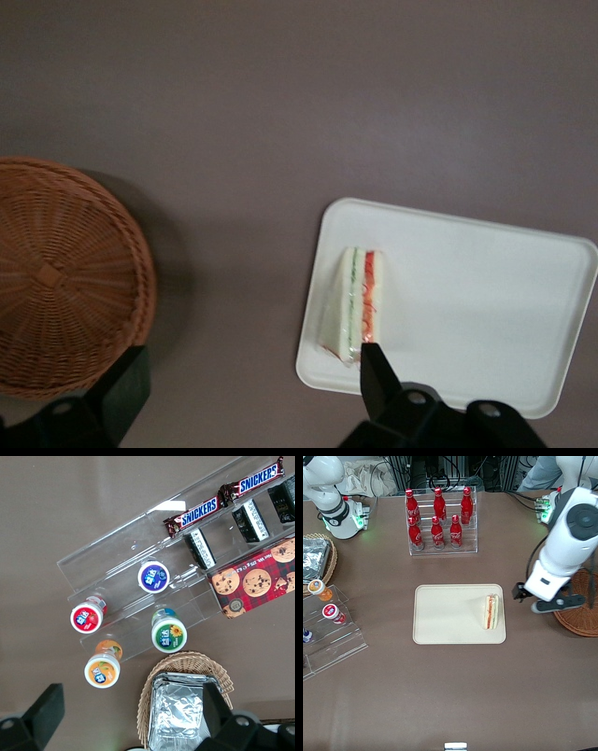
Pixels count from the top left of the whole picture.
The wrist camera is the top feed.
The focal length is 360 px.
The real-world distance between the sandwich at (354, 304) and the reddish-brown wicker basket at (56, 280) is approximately 384 mm.
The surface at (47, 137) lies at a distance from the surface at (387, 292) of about 478 mm.
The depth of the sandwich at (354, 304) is 471 mm.
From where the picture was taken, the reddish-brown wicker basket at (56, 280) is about 461 mm away.
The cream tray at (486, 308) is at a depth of 495 mm.
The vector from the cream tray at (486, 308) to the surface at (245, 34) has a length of 475 mm.
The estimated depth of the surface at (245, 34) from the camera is 437 mm.
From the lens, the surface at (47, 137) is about 449 mm away.
